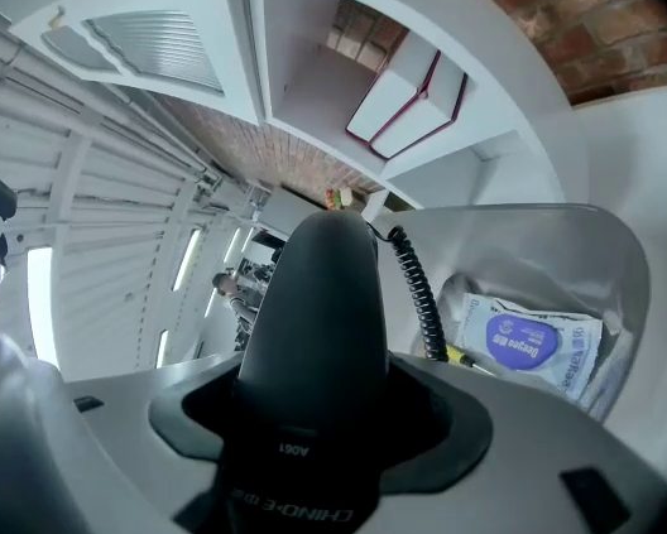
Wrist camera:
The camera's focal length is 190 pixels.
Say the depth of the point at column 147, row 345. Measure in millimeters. Close to 2531 millimeters.
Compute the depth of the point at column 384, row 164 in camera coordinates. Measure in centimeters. 34.5 centimeters.
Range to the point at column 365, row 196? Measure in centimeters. Looks like 125.2 centimeters.
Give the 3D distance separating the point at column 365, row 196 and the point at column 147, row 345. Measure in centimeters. It comes to 442.1 centimeters.
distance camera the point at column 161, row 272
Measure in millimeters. Close to 2472 millimeters.
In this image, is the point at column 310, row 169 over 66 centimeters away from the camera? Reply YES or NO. YES.
